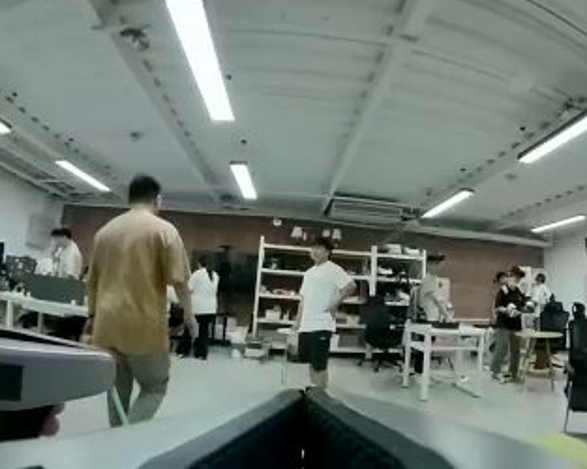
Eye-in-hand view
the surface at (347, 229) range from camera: 4.98 m
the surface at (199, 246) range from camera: 4.90 m
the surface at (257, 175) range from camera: 4.34 m
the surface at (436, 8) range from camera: 1.42 m
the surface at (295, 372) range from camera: 3.43 m
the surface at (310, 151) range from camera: 3.49 m
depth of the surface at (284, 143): 3.37 m
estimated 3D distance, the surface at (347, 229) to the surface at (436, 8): 3.82 m
